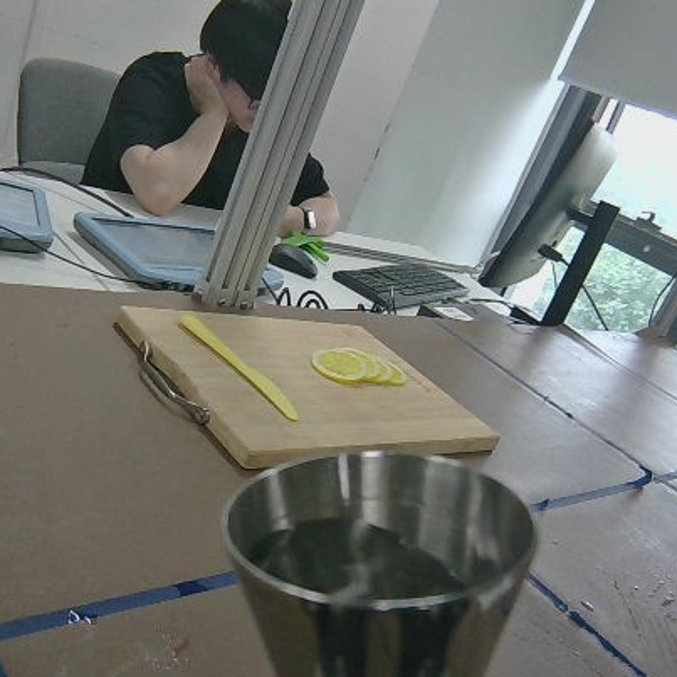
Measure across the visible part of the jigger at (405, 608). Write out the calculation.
True span: about 6.7 cm
Endpoints: (251, 608), (513, 608)
Apparent span = 513 - 251 = 262 px
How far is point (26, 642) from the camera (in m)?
0.38
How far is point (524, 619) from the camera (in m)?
0.56
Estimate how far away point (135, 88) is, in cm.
155.1
